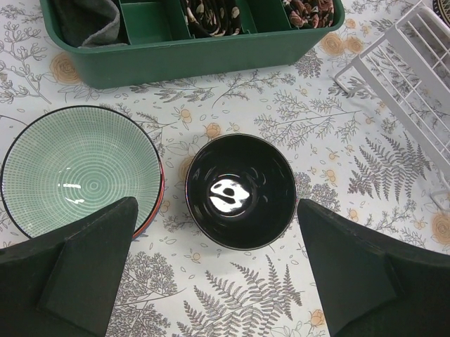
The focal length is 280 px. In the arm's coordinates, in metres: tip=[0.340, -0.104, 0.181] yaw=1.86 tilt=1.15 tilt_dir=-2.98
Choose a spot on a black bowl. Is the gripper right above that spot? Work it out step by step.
Black bowl: at (241, 194)
Where the gripper would land: (177, 223)
Error right in the picture ≈ 0.067 m
Error up in the picture ≈ 0.032 m
Picture right, in the arm's axes = (cos(yaw), sin(yaw)) = (cos(1.86), sin(1.86)) = (-0.285, 0.958)
Picture up, in the arm's axes = (-sin(yaw), cos(yaw)) = (-0.958, -0.285)
Move = error right * picture right + error up * picture up = 0.067 * (-0.285, 0.958) + 0.032 * (-0.958, -0.285) = (-0.050, 0.055) m
Goal = tip + move = (0.340, -0.104) + (-0.050, 0.055) = (0.290, -0.049) m
Length of the move = sqrt((-0.050)^2 + 0.055^2) = 0.074 m
Lined up (within 0.02 m)? 0.074 >= 0.02, so no
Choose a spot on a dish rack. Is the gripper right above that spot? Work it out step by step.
Dish rack: at (403, 77)
Where the gripper would land: (177, 223)
Error right in the picture ≈ 0.309 m
Error up in the picture ≈ 0.210 m
Picture right, in the arm's axes = (cos(yaw), sin(yaw)) = (cos(1.86), sin(1.86)) = (-0.285, 0.958)
Picture up, in the arm's axes = (-sin(yaw), cos(yaw)) = (-0.958, -0.285)
Move = error right * picture right + error up * picture up = 0.309 * (-0.285, 0.958) + 0.210 * (-0.958, -0.285) = (-0.289, 0.236) m
Goal = tip + move = (0.340, -0.104) + (-0.289, 0.236) = (0.051, 0.132) m
Length of the move = sqrt((-0.289)^2 + 0.236^2) = 0.373 m
Lined up (within 0.02 m)? 0.373 >= 0.02, so no
